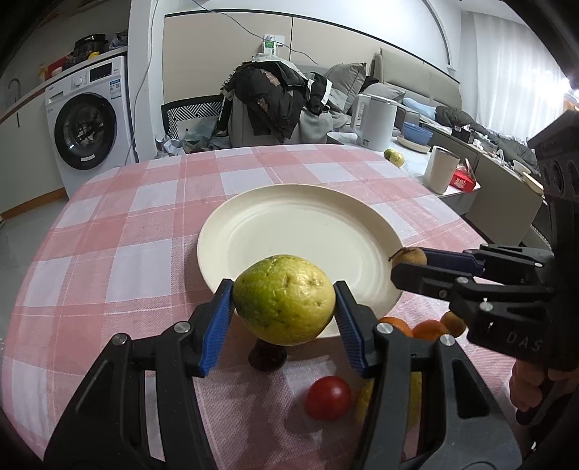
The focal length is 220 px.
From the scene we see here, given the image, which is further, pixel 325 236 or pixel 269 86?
pixel 269 86

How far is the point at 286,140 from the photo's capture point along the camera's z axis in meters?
1.14

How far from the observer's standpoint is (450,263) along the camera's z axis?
0.12 m

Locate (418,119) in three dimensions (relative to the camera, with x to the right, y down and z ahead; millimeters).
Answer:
(1056, -856, 1372)

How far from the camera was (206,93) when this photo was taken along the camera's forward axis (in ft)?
5.07

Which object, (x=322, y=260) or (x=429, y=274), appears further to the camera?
(x=322, y=260)

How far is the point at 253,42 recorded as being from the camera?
135.5 cm

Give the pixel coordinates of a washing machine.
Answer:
(88, 124)

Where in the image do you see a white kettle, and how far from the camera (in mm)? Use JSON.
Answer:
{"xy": [374, 120], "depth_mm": 789}

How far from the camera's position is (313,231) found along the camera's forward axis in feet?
0.80

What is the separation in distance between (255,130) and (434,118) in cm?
180.5

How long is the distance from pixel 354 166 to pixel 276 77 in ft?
3.02

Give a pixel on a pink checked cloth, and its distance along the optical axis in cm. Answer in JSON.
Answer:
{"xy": [126, 235], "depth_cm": 21.9}

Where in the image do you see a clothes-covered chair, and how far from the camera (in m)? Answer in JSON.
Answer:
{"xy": [267, 105], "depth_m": 0.967}

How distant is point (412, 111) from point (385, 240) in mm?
1679

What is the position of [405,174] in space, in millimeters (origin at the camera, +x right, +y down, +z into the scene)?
(279, -123, 446)

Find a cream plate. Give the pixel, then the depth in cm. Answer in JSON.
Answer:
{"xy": [300, 224], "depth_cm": 25.3}

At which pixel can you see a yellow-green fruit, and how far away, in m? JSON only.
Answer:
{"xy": [284, 300], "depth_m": 0.092}

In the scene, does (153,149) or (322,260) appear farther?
(153,149)

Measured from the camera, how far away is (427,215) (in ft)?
1.03

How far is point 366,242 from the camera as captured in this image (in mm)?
238

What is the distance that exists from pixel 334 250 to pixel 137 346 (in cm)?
19.7

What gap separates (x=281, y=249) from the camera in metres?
0.22
